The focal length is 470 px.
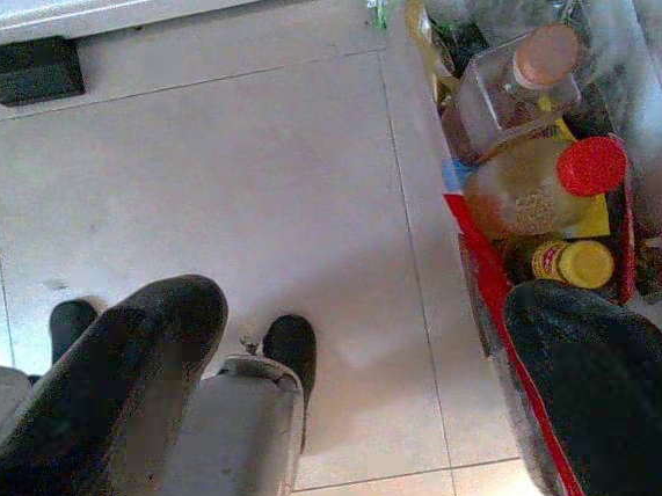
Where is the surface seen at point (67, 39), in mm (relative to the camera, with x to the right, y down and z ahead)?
(-360, -284, 632)

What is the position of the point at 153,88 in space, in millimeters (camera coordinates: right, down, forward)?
(-249, -223, 650)

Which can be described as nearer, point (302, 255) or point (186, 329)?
point (186, 329)

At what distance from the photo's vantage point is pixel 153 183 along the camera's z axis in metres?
0.651

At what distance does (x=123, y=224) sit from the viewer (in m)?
0.652

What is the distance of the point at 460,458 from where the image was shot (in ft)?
2.080

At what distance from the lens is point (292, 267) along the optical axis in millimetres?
644

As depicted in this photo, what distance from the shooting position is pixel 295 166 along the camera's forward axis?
0.644 metres

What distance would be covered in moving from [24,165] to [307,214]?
16.12 inches

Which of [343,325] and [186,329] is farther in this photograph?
[343,325]

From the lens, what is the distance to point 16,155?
25.91 inches

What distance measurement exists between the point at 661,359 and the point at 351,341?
1.915ft

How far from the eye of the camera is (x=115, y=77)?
2.135ft

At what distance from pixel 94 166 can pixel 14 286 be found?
0.206m

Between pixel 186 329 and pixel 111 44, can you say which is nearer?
pixel 186 329

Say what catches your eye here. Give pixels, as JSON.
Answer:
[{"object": "lowest door shelf", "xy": [488, 286]}]

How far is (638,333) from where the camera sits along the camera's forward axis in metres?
0.070

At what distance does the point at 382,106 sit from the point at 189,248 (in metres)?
0.331
